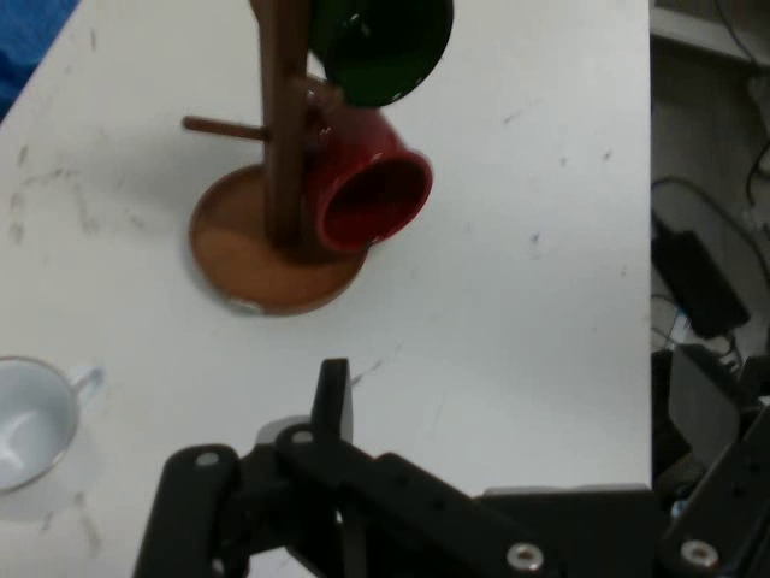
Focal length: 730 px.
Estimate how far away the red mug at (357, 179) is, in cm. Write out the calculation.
True size: about 9.6 cm
Edges: (305, 176), (431, 185)
Size in pixels = sqrt((431 - 305)^2 + (185 - 176)^2) = 126 px
Distance = focal length * true size / size in pixels = 730 * 9.6 / 126 = 55.6 cm
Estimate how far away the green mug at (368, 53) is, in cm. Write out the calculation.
True size: about 7.7 cm
Edges: (314, 53), (442, 53)
Size in pixels = 442 - 314 = 128 px
Distance = focal length * true size / size in pixels = 730 * 7.7 / 128 = 43.9 cm
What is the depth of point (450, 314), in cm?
60.0
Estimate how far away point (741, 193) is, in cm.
147.2
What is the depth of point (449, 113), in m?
0.710
